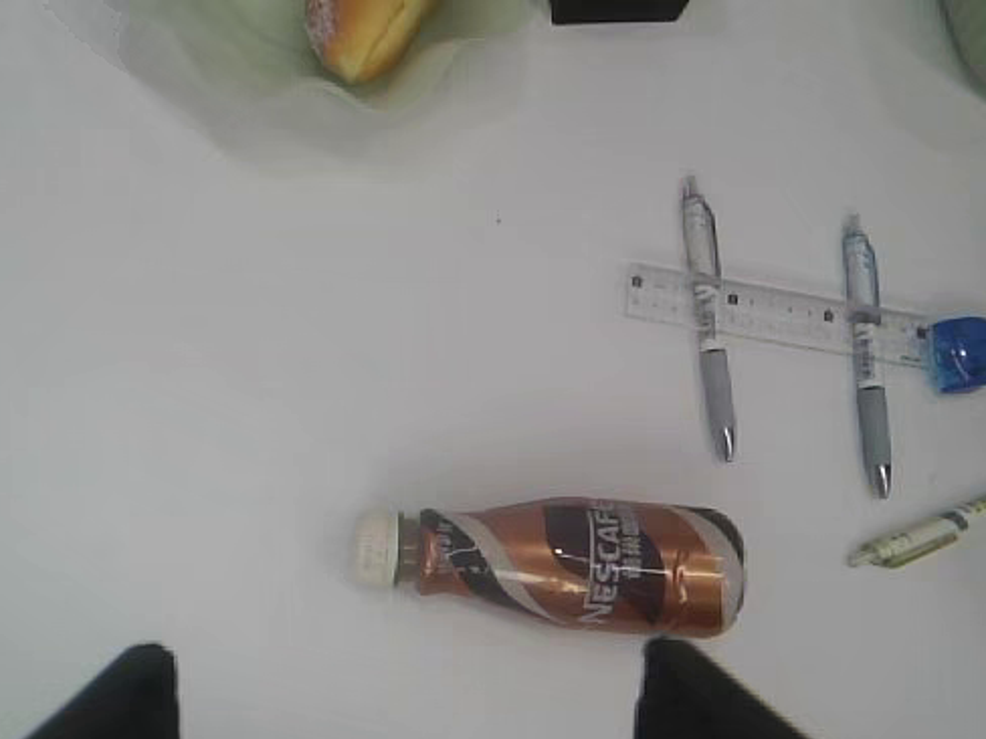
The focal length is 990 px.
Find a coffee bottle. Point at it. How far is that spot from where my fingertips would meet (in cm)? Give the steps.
Where the fingertips would meet: at (409, 713), depth ≈ 12.0 cm
Coffee bottle: at (560, 568), depth ≈ 41.1 cm
Forward = object depth − fingertip depth = 41.1 − 12.0 = 29.1 cm
Right of the fingertips ≈ 6.8 cm
Down from the fingertips ≈ 1.7 cm
Distance = √(forward² + right² + down²) = √(29.1² + 6.8² + 1.7²) = 29.9 cm
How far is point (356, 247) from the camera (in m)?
0.49
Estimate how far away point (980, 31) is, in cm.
53.3
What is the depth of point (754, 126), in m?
0.53
